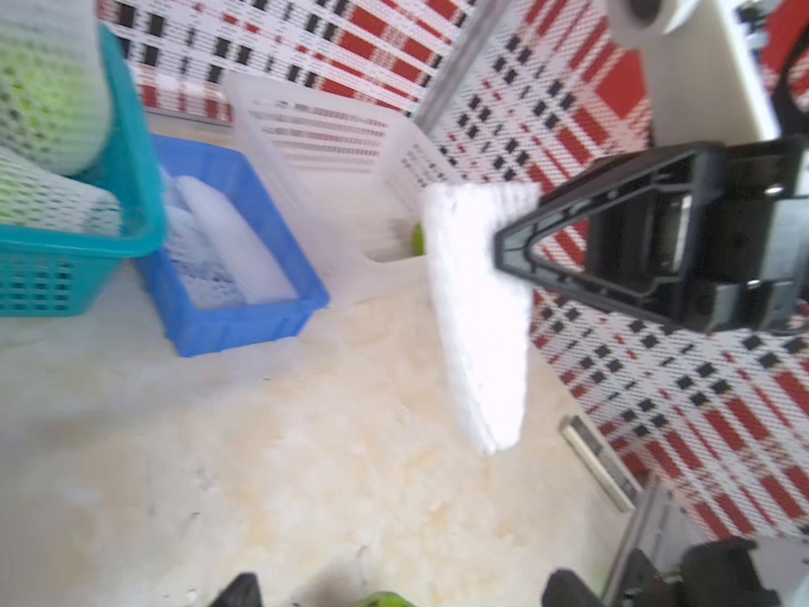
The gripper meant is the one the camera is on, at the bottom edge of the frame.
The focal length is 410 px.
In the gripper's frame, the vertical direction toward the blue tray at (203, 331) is down.
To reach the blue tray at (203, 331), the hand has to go left.
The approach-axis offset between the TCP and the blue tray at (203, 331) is 23.5 centimetres.
